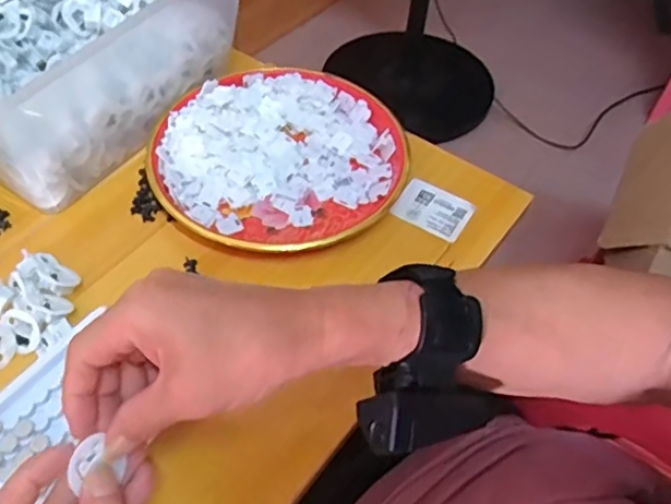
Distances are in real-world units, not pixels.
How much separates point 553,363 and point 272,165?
275mm

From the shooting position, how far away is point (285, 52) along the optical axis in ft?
5.11

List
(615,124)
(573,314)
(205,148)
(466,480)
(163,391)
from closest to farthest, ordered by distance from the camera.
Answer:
(163,391) < (573,314) < (466,480) < (205,148) < (615,124)

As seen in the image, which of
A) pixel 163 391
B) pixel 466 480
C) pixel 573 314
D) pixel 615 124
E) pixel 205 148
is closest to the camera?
pixel 163 391

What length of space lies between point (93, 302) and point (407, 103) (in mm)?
921

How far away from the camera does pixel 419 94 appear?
4.102 feet

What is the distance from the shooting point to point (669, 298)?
14.77 inches

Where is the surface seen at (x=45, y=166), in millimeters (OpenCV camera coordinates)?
(-225, -66, 464)

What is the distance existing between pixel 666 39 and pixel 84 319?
1355 mm

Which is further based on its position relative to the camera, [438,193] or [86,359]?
[438,193]

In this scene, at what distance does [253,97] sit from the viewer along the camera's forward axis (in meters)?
0.57

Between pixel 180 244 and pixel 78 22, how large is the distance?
268 millimetres

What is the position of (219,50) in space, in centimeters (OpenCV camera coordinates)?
(-10.9, -19.0, 57.8)

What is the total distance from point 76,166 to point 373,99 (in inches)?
10.50

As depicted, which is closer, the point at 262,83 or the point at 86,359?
the point at 86,359

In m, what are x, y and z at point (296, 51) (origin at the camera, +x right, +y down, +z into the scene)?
(-0.101, -0.506, 1.566)

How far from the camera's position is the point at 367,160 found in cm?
55.8

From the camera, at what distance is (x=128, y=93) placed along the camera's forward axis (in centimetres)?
51.1

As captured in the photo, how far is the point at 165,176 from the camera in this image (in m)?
0.52

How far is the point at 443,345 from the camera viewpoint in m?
0.34

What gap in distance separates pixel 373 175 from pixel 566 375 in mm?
234

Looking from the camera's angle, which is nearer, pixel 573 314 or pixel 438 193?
pixel 573 314

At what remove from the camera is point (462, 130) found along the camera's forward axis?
127.2 cm
